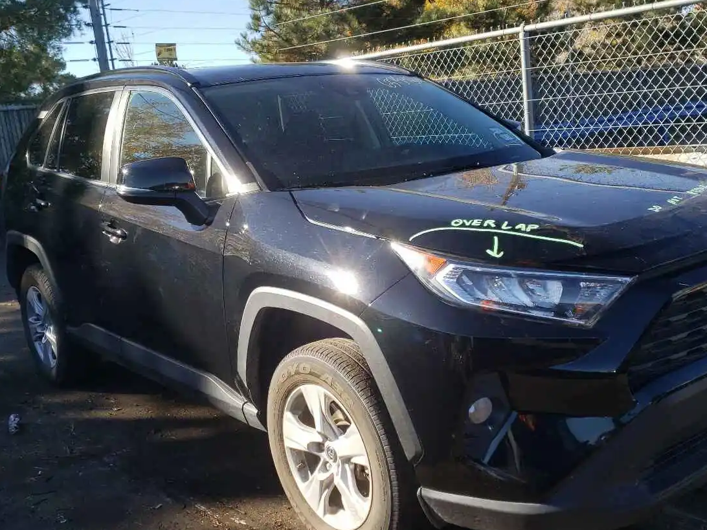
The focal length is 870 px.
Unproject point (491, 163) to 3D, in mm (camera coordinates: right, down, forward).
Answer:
(611, -448, 3836)

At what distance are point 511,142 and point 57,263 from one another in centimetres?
258

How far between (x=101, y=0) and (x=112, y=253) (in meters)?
11.7

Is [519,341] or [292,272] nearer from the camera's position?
[519,341]

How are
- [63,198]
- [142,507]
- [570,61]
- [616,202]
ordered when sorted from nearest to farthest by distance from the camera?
[616,202]
[142,507]
[63,198]
[570,61]

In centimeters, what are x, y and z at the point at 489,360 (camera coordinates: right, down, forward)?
(39, 28, 249)

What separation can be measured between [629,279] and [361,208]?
98 centimetres

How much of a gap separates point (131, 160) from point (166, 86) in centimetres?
43

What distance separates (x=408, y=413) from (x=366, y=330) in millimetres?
294

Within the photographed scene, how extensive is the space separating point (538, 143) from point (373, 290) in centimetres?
185

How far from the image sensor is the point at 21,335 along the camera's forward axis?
710 centimetres

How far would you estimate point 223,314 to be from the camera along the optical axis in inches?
138

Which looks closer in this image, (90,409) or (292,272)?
(292,272)

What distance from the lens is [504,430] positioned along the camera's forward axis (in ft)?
8.21

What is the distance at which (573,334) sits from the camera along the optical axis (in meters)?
2.46

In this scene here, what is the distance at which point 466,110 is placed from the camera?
4.51 meters

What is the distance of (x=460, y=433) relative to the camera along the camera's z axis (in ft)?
8.42

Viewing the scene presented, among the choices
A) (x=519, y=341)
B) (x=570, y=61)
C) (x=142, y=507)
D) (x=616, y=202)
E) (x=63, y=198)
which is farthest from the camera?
(x=570, y=61)

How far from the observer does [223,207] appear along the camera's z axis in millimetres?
3525

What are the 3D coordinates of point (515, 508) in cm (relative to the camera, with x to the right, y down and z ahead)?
(47, 72, 251)

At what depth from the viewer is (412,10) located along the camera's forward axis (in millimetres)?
29864

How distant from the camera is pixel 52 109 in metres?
5.39

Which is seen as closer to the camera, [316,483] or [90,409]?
[316,483]
